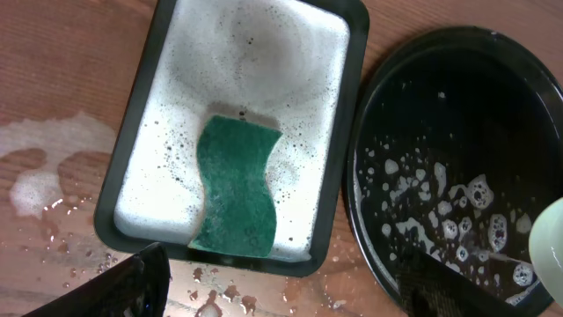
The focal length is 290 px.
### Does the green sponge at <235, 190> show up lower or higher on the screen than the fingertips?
The green sponge at <235, 190> is higher in the 2D image.

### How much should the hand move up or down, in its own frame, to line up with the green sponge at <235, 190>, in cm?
You'd move 5.8 centimetres down.

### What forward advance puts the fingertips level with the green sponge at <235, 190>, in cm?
I'd say 13.4 centimetres.

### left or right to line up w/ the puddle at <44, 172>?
That's left.

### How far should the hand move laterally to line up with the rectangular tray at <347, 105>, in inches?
About 2.6 inches to the right.

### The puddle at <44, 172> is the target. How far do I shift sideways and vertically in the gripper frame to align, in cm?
Shift 19.6 centimetres to the left and 3.9 centimetres down.

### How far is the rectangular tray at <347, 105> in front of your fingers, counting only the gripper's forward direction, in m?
I'd say 0.218 metres.

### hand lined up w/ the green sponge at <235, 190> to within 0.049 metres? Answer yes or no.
no

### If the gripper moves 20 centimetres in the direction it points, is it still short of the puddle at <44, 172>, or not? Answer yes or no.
no

